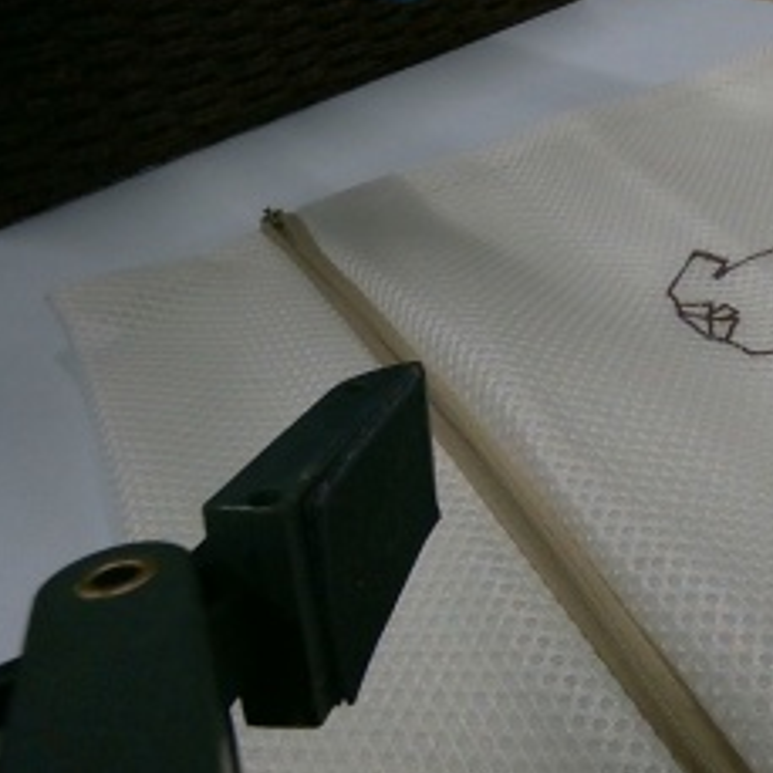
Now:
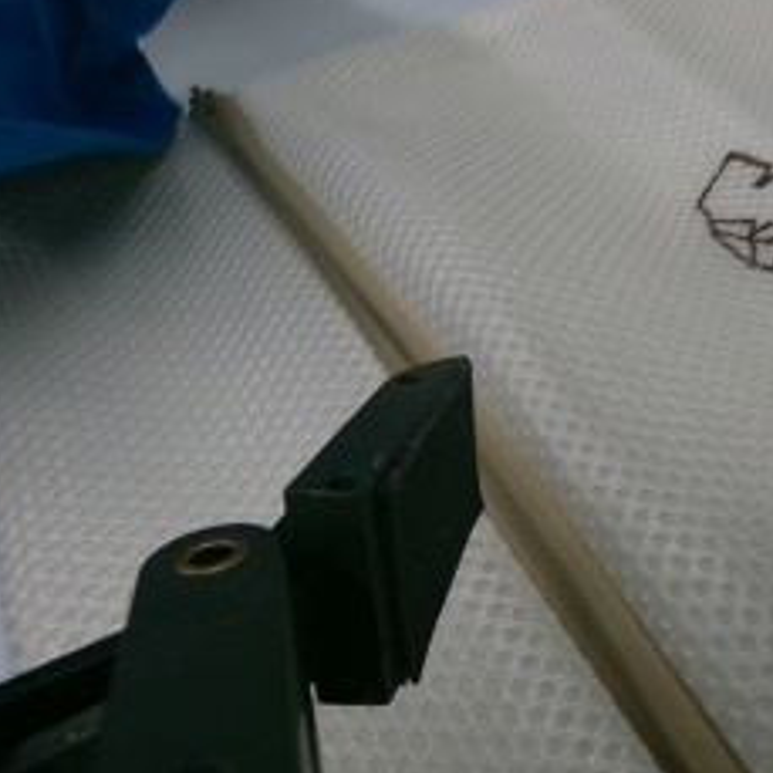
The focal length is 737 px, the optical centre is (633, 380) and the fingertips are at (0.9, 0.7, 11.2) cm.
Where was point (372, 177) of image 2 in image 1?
[411, 275]
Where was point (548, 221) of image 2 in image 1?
[548, 304]
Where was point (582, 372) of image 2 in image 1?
[575, 418]
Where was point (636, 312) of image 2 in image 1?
[615, 371]
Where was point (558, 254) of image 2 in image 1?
[556, 329]
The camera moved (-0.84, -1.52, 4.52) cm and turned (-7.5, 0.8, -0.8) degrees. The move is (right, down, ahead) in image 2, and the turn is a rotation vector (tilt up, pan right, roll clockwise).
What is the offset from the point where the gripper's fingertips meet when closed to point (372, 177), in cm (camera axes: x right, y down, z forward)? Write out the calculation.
Same point in image 1: (411, 275)
Lens distortion: small
With the camera's turn undone = (411, 275) rotated by (7.5, -0.8, 0.8) degrees = (395, 170)
Parallax in x = 395 - 372 = 23 px
Pixels from centre = 395 - 633 = -238 px
Depth = (focal length · move right - pixels from centre · move ahead) / parallax = (737 · (-0.84) - (-238) · 4.52) / 23 = (-619.08 - (-1075.76)) / 23 = 456.68 / 23 = 19.9 cm
Right of the camera = (x - centre x) · depth / focal length = (372 - 633) · 19.9 / 737 = -7.0 cm
Down from the camera = (y - centre y) · depth / focal length = (177 - 380) · 19.9 / 737 = -5.5 cm
From the fingertips = (right, down, depth) - fingertips = (-7.0, -5.5, 19.9) - (0.9, 0.7, 11.2) = (-7.9, -6.2, 8.7) cm
Is that point where the fingertips would close? no
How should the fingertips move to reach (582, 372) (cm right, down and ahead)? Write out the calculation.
Same point in image 1: (575, 418)
Lens distortion: small
With the camera's turn undone = (575, 418) rotated by (7.5, -0.8, 0.8) degrees = (565, 320)
Parallax in y = 320 - 372 = -52 px
Pixels from centre = 320 - 380 = -60 px
Depth = (focal length · move down - pixels from centre · move ahead) / parallax = (737 · (-1.52) - (-60) · 4.52) / (-52) = (-1120.24 - (-271.2)) / (-52) = -849.04 / (-52) = 16.3 cm
Right of the camera = (x - centre x) · depth / focal length = (582 - 633) · 16.3 / 737 = -1.1 cm
Down from the camera = (y - centre y) · depth / focal length = (372 - 380) · 16.3 / 737 = -0.2 cm
From the fingertips = (right, down, depth) - fingertips = (-1.1, -0.2, 16.3) - (0.9, 0.7, 11.2) = (-2.0, -0.9, 5.1) cm
Is that point where the fingertips would close? no
